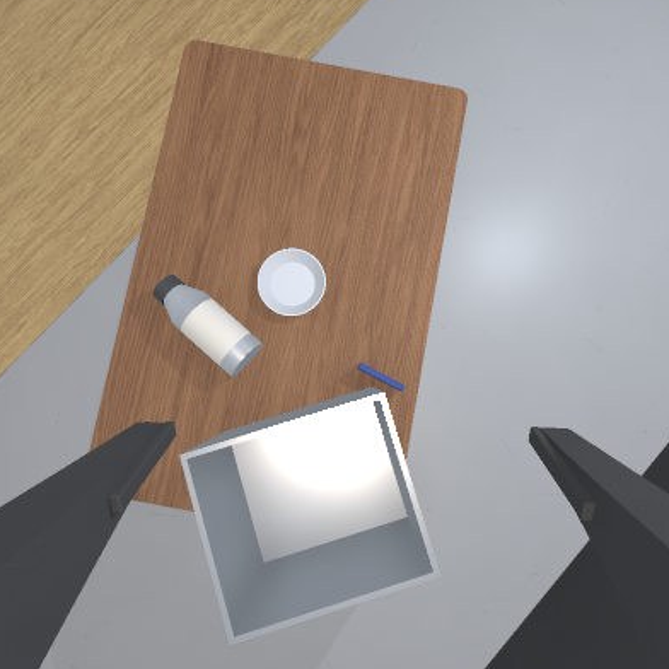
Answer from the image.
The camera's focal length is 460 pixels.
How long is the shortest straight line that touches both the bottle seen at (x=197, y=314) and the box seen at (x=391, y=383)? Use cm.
10 centimetres

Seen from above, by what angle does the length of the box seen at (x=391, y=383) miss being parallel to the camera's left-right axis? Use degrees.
28°

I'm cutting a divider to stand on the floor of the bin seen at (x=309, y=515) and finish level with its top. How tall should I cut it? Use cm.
13 centimetres

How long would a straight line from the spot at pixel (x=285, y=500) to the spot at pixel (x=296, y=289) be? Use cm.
22 centimetres

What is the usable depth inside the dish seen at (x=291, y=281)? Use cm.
1 centimetre

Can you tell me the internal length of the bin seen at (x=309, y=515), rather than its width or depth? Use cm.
15 centimetres

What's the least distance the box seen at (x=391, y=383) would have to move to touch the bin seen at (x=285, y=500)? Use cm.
1 centimetre

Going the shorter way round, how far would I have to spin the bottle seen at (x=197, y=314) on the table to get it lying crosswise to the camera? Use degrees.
41°

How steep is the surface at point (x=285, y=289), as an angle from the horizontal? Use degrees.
0°

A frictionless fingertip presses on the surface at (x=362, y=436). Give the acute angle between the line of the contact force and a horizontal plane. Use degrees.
90°

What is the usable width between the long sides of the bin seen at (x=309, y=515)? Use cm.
13 centimetres

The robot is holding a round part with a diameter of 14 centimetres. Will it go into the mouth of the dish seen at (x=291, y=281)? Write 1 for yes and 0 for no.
0

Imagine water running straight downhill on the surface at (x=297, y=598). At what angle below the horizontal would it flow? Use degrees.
90°

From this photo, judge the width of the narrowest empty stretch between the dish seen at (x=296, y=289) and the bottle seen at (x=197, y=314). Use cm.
3 centimetres

